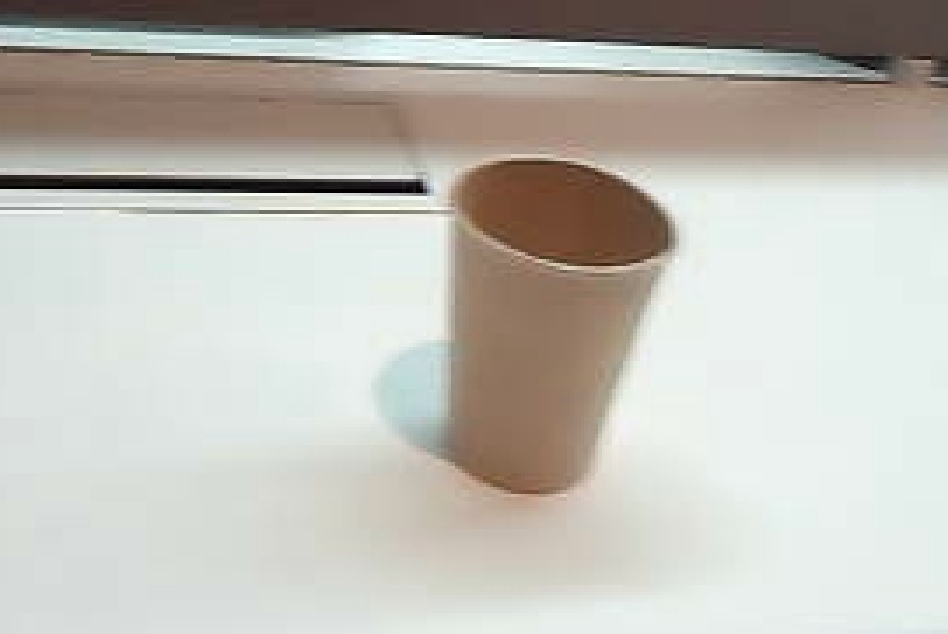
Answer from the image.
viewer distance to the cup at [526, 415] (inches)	20
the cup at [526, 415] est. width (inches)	2
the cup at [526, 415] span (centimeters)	11
